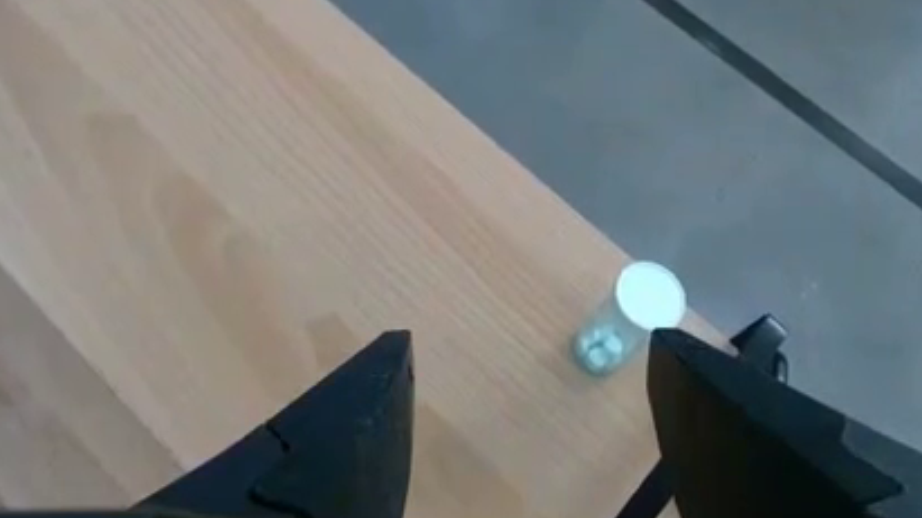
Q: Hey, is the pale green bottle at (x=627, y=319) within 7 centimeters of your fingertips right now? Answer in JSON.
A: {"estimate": false}
